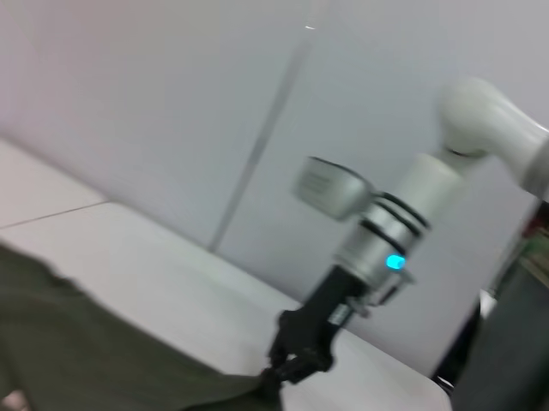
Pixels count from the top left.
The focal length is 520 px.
Judging by eye, the spot at pixel (263, 180) is 81 cm from the camera.
Judging by eye, the pale wall at pixel (171, 104) is 82 cm from the camera.
Judging by eye, the spot at pixel (280, 352) is 52 cm from the camera.
Judging by eye, the spot at pixel (522, 336) is 101 cm from the camera.
Judging by eye, the spot at pixel (286, 181) is 80 cm from the camera.
Judging by eye, the spot at pixel (472, 192) is 76 cm from the camera.
